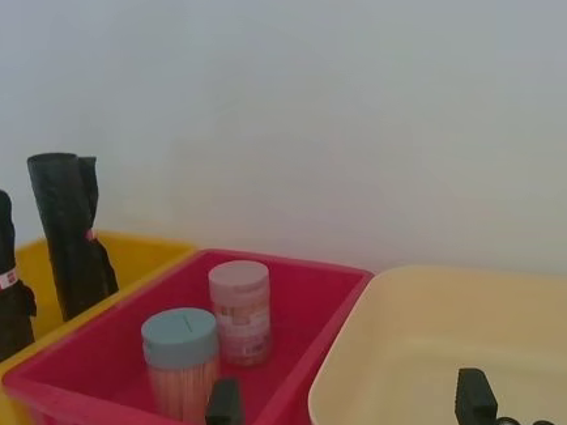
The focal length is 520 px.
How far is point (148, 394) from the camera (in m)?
0.400
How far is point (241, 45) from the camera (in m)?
0.468
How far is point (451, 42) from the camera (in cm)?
39.5
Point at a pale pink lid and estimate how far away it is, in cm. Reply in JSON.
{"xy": [241, 280], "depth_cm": 40.7}
